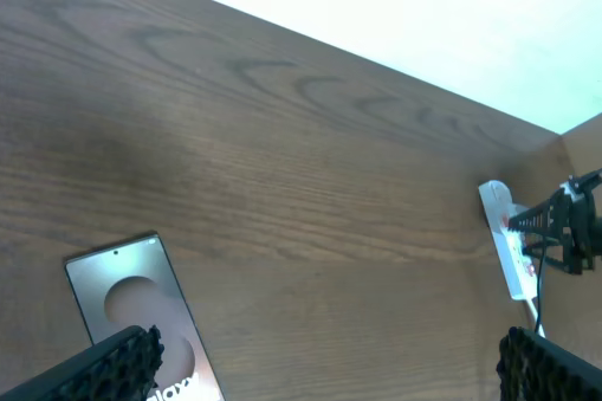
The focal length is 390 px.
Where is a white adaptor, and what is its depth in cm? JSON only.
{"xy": [520, 273], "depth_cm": 61.9}
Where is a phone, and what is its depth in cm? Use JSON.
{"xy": [121, 276], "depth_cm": 31.9}
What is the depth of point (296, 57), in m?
0.55
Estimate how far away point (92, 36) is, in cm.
39.2
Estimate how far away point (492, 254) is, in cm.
63.8
